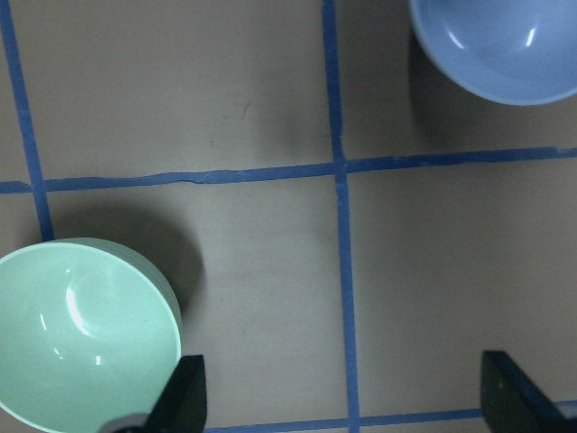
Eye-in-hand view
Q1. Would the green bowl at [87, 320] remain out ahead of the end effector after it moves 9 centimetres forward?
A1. yes

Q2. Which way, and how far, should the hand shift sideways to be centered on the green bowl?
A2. 19 centimetres left

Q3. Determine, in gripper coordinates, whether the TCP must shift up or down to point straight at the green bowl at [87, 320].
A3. down

